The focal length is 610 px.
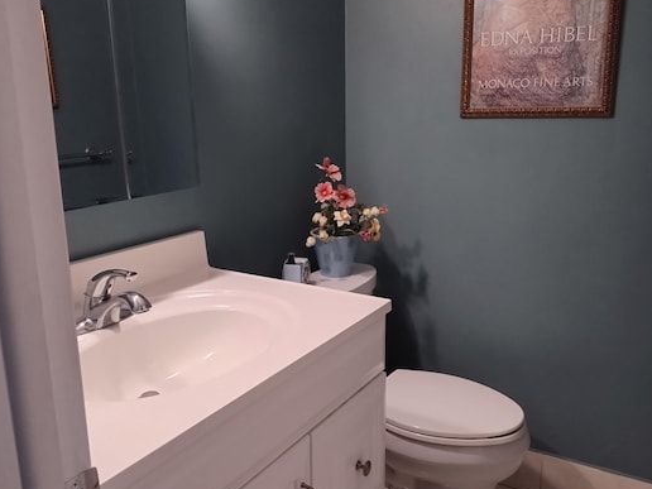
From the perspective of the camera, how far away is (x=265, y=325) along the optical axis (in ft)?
4.04

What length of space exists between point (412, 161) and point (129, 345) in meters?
1.16

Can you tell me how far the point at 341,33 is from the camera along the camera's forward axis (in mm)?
2036

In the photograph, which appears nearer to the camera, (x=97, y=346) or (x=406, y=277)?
(x=97, y=346)

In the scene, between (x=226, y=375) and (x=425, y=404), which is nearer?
(x=226, y=375)

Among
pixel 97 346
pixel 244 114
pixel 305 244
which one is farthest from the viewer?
pixel 305 244

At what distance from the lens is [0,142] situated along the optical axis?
417mm

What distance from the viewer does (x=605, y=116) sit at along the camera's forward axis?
1682 mm

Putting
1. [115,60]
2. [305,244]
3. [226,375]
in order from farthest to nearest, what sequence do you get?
[305,244] → [115,60] → [226,375]

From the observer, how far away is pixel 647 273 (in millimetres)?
1703

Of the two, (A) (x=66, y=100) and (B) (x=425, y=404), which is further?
(B) (x=425, y=404)

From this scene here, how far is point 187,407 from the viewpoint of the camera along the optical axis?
843mm

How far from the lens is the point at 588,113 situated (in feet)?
5.58

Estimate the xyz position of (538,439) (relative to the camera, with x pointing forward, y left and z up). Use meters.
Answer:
(1.99, -0.70, -0.64)

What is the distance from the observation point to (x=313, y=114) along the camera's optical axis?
194 cm

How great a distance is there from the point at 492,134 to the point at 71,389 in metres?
1.60

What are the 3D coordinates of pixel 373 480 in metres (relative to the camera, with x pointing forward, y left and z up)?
(1.34, -0.10, -0.52)

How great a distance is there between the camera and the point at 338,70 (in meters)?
2.04

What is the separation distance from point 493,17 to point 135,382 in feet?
4.61

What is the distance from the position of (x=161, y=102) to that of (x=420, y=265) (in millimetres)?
1036

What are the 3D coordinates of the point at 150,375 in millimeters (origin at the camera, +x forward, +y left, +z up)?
(1222, 349, -262)

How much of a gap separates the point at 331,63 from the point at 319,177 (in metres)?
0.38

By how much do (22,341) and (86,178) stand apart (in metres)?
0.92
